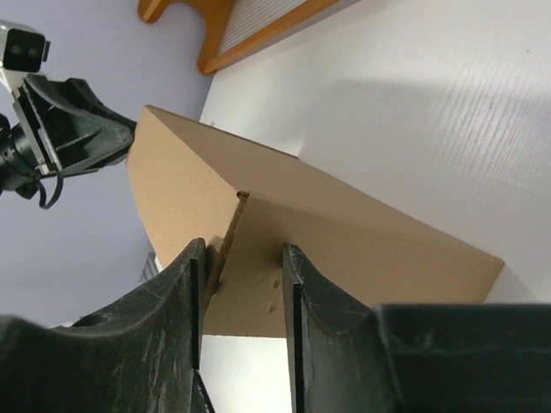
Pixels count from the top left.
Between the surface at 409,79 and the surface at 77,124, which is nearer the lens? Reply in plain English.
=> Comparing the surface at 77,124 and the surface at 409,79, the smaller distance from the camera belongs to the surface at 409,79.
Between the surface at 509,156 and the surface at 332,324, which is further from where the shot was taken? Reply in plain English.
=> Seen from the camera, of the surface at 332,324 and the surface at 509,156 the further one is the surface at 509,156.
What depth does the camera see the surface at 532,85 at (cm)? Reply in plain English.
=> Measured from the camera, the surface at 532,85 is 22.2 cm away.
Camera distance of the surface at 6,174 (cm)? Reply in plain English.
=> From where the picture was taken, the surface at 6,174 is about 39.4 cm away.
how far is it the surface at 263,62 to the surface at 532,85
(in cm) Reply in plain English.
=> The estimated distance from the surface at 532,85 to the surface at 263,62 is 37.4 cm.
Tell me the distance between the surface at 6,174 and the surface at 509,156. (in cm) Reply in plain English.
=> A straight line from the surface at 6,174 to the surface at 509,156 would be 46.4 cm long.
